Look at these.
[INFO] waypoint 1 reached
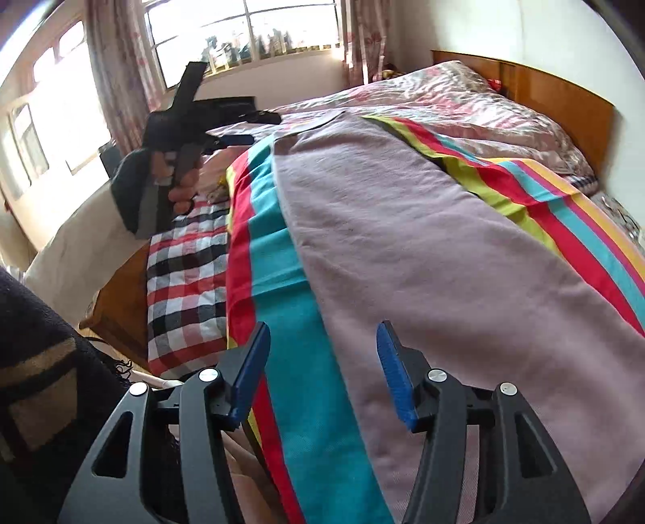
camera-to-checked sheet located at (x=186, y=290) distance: 484 mm.
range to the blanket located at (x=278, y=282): 227 mm.
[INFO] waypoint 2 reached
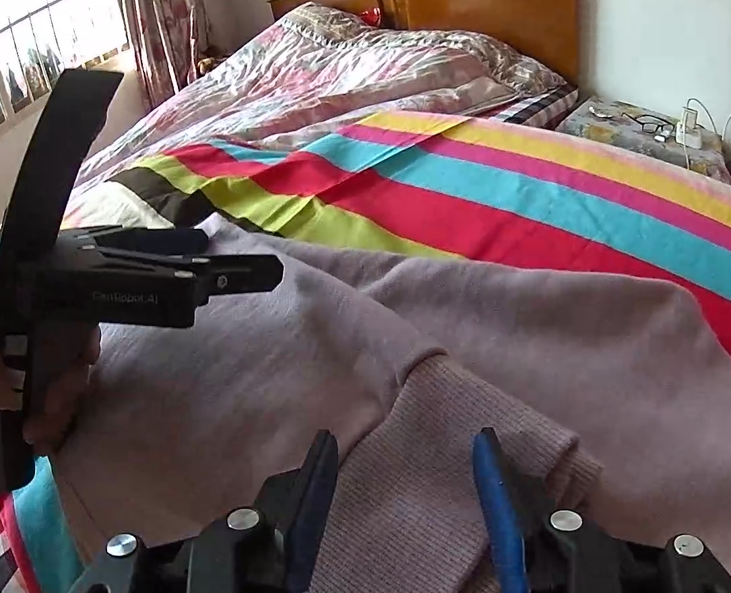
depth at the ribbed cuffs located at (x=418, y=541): 103 mm.
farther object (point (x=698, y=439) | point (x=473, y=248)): Point (x=473, y=248).
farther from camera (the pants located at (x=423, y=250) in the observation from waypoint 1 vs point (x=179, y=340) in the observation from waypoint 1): Point (x=179, y=340) in the observation from waypoint 1.
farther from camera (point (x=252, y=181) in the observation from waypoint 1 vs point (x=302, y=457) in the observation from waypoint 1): Point (x=252, y=181) in the observation from waypoint 1.
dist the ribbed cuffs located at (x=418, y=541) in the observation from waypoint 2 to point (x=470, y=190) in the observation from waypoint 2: 281 mm.
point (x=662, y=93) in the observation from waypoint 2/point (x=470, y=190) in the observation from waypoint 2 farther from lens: Point (x=662, y=93) in the observation from waypoint 2.
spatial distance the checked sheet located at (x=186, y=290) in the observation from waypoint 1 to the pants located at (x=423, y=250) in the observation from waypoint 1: 487 mm.
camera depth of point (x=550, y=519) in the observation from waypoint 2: 67 mm.
